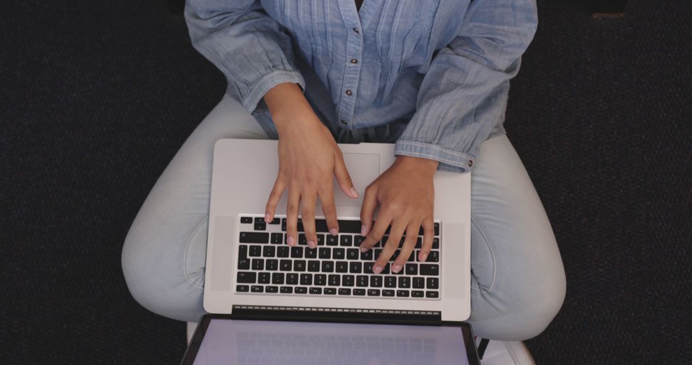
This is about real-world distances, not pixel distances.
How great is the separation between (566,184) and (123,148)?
1206mm

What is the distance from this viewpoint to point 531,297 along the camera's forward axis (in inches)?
34.9

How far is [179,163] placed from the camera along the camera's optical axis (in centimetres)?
95

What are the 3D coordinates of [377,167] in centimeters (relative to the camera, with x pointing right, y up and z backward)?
(6, 3, -91)

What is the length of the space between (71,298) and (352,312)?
2.82 ft

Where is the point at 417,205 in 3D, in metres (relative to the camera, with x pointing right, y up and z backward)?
(0.11, -0.04, -0.83)

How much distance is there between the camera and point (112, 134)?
4.72ft

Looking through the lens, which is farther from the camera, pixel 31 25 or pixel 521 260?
pixel 31 25

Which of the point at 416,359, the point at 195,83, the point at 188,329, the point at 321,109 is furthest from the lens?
the point at 195,83

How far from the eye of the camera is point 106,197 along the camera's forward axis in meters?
1.40

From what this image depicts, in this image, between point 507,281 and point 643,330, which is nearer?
point 507,281

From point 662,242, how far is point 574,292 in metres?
0.26

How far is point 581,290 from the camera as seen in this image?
130 centimetres

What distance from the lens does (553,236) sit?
3.07 feet

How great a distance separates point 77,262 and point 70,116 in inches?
16.2

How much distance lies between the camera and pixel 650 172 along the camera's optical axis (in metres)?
1.36

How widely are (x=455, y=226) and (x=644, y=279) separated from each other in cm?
73

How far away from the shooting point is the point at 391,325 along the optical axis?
2.74 ft

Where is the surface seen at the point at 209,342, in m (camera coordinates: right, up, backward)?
(-0.21, -0.25, -0.81)

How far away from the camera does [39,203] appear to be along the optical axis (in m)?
1.39

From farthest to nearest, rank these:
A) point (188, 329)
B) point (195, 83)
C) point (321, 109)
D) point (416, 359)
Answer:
point (195, 83), point (188, 329), point (321, 109), point (416, 359)

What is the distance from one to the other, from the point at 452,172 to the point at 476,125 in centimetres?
9

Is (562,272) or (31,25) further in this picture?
(31,25)
